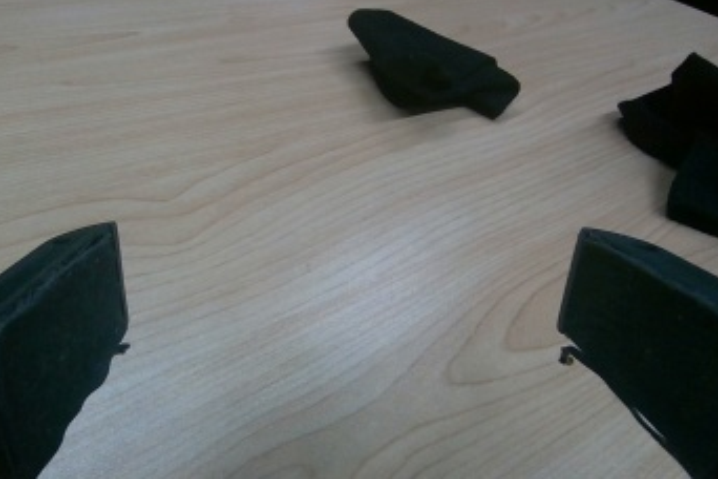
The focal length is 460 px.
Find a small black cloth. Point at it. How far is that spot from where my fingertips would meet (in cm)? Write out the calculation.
Where the fingertips would meet: pixel (341, 253), depth ≈ 11.2 cm
Small black cloth: pixel (435, 74), depth ≈ 23.8 cm
Ahead = object depth - fingertip depth = 23.8 - 11.2 = 12.6 cm
Right of the fingertips ≈ 6.1 cm
Down from the fingertips ≈ -8.6 cm
Straight-line distance = √(ahead² + right² + down²) = √(12.6² + 6.1² + (-8.6)²) = 16.4 cm
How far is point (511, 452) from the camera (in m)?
0.13
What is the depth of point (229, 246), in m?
0.18
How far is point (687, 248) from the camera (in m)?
0.21
